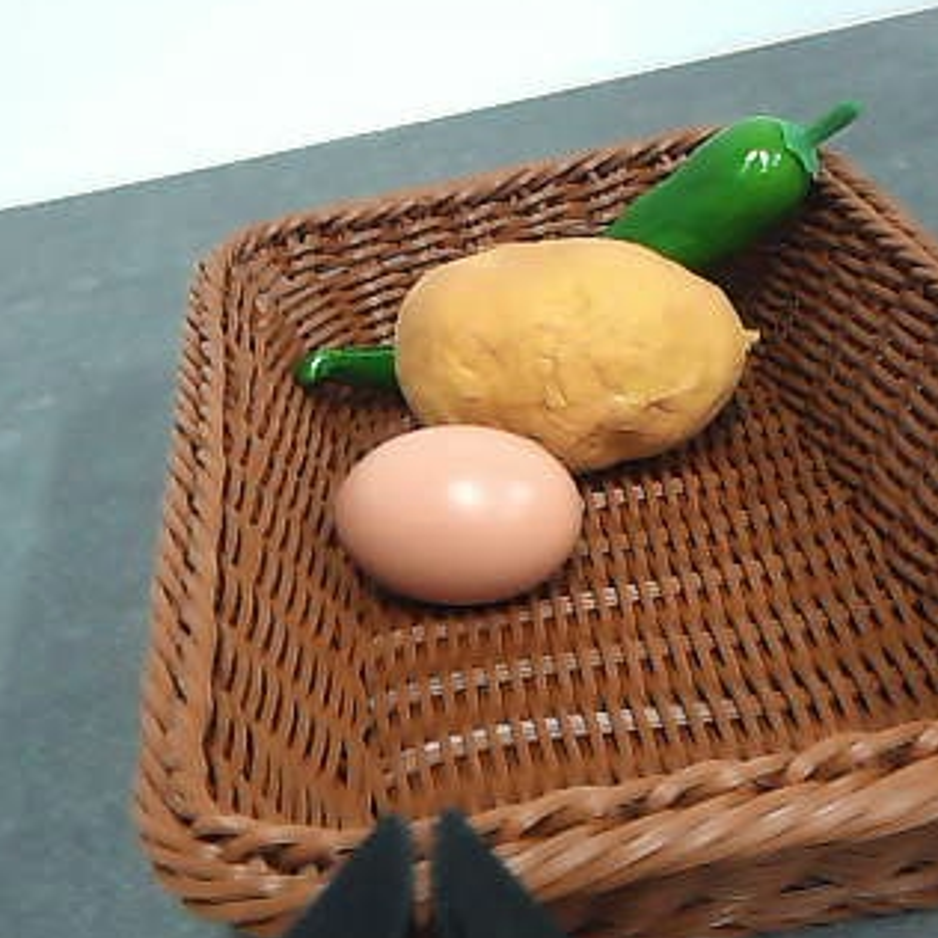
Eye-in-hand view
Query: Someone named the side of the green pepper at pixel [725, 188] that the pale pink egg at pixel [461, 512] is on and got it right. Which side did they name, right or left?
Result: left
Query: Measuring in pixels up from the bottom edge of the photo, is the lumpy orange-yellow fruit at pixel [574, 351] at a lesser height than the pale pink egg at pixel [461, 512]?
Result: no
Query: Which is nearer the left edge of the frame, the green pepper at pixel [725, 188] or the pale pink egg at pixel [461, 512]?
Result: the pale pink egg
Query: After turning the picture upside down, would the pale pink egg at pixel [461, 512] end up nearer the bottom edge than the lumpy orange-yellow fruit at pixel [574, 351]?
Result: no
